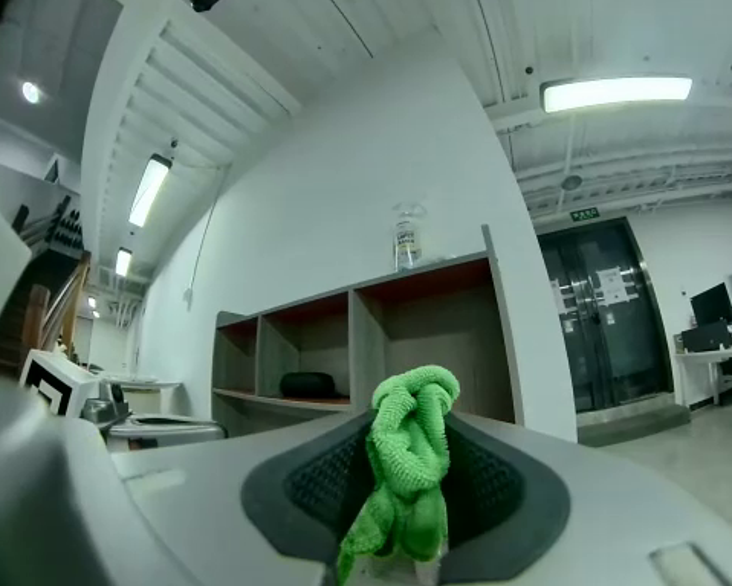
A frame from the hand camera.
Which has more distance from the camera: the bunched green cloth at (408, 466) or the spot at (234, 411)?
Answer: the spot at (234, 411)
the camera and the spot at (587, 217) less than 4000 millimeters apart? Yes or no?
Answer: yes
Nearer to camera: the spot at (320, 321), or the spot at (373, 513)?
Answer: the spot at (373, 513)
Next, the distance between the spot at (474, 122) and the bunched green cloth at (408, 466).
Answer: 786 millimeters
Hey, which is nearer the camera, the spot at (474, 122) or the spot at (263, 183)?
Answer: the spot at (474, 122)
